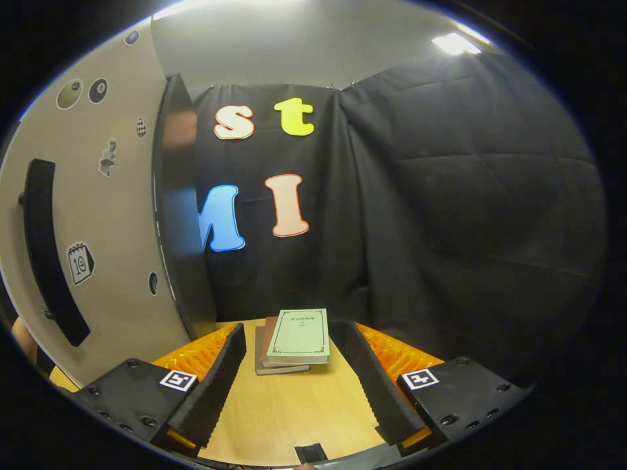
The depth of the surface at 403,314 exceeds that of the surface at 395,381 by 25 inches.
Given the surface at 420,288 and the surface at 211,272, the farther one from the lens is the surface at 211,272.
The range from the camera to the surface at 284,141 is 33 inches.
The surface at 230,192 sits 31 inches from the camera.
The distance of the surface at 211,272 from the surface at 230,192 is about 15 inches.
The surface at 403,314 and the surface at 314,308 sit about 16 inches from each other.
